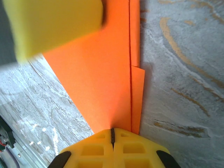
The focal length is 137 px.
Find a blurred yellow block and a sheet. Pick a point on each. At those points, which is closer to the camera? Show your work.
Blurred yellow block: at (52, 24), depth ≈ 4.8 cm
Sheet: at (101, 76), depth ≈ 8.0 cm
Comparison: 4.8 < 8.0
Answer: blurred yellow block
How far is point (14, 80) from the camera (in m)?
0.183
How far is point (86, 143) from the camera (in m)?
0.071
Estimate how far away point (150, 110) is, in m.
0.072
